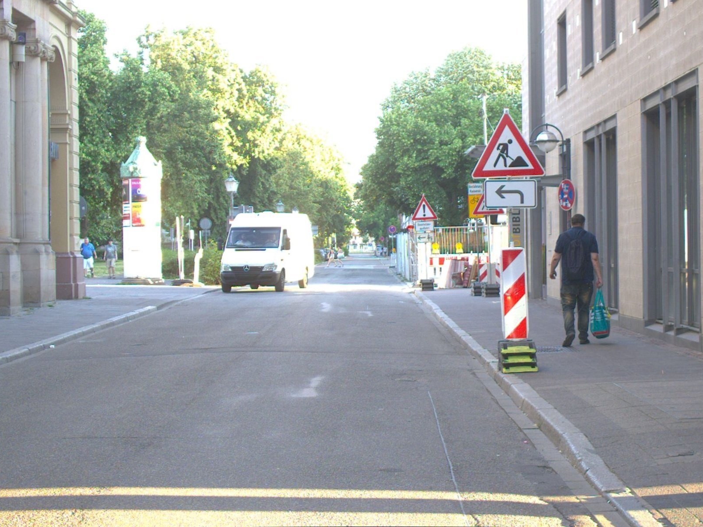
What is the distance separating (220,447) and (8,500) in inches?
96.9

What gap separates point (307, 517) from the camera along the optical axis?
8432 mm

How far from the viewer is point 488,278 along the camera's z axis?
157ft

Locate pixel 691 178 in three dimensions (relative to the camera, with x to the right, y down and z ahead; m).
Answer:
(4.49, -1.11, 19.79)

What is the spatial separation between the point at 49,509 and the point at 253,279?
36.8 m

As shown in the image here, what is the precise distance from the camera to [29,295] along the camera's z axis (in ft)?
101

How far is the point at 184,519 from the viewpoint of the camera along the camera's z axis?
8462 millimetres

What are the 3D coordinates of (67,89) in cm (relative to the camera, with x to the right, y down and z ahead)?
(-708, -432, 3767)

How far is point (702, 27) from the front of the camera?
60.7ft

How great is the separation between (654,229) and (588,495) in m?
12.9

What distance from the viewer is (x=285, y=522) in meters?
8.38

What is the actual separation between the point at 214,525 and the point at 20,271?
22.9m

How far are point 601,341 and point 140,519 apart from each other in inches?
528

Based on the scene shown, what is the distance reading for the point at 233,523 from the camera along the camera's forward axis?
8.33 meters

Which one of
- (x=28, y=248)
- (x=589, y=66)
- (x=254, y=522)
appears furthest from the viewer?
(x=28, y=248)

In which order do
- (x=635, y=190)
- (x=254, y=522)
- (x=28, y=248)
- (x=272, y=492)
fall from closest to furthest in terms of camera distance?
(x=254, y=522)
(x=272, y=492)
(x=635, y=190)
(x=28, y=248)

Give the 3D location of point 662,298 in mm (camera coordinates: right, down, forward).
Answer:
(4501, 504, 21740)

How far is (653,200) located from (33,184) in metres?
16.1

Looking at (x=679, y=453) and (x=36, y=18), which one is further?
(x=36, y=18)

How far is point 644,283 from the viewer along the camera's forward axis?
74.6 ft

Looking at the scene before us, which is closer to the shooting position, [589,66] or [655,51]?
[655,51]

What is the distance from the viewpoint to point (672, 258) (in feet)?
71.0
